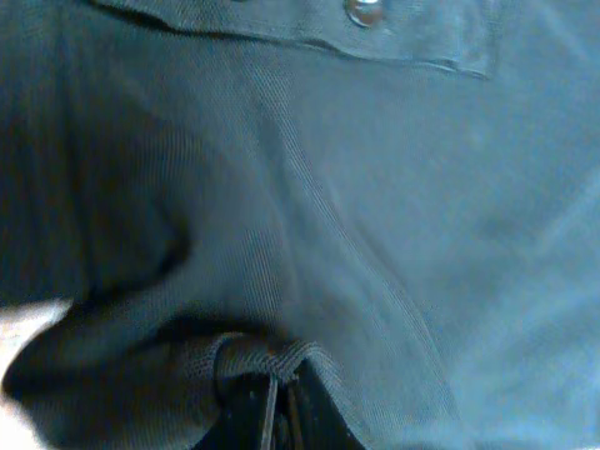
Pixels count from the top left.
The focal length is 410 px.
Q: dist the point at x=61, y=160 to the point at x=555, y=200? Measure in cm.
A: 18.9 cm
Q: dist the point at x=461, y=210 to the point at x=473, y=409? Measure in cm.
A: 9.4 cm
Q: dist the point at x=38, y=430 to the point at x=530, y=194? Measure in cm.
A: 19.6 cm
